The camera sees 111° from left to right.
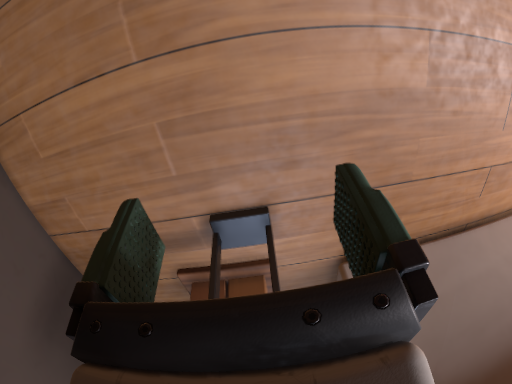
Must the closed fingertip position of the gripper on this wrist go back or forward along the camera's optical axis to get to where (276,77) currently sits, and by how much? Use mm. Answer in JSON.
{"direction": "forward", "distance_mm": 362}

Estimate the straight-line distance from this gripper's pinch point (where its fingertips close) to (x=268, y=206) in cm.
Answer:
57.0

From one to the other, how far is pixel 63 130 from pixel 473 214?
1379 millimetres

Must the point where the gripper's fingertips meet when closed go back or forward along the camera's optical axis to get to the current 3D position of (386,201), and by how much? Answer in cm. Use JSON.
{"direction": "back", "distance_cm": 3.9}

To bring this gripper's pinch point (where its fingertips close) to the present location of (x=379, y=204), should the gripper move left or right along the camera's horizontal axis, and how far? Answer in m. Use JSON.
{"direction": "right", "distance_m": 0.054}

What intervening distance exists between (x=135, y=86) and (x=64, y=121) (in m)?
0.22

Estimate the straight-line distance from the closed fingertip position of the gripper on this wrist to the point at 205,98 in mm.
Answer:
440

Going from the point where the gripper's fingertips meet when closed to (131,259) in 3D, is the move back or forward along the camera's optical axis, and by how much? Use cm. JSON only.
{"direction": "back", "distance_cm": 2.6}

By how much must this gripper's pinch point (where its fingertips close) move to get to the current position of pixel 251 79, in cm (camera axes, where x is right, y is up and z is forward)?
(-0.1, 23.2, 36.2)

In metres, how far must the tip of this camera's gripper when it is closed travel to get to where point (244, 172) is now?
0.50

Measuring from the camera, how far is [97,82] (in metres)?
0.46

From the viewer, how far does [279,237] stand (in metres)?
0.78

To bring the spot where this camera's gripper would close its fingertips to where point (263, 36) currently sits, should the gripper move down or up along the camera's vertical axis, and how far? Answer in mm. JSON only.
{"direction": "up", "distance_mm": 302}

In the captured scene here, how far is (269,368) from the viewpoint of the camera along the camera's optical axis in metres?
0.05

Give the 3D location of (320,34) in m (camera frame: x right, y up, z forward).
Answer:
(0.125, 0.304, 0.439)

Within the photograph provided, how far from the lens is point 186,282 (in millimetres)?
853

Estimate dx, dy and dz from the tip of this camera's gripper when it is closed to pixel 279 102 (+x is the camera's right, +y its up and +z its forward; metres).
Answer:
(0.057, 0.195, 0.395)

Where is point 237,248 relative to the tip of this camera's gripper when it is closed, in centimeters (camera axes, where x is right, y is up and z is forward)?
(-4.9, -16.3, 66.6)

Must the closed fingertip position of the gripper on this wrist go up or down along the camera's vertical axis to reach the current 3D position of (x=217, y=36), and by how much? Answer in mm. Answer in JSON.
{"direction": "up", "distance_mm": 301}

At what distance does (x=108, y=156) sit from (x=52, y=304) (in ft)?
1.95
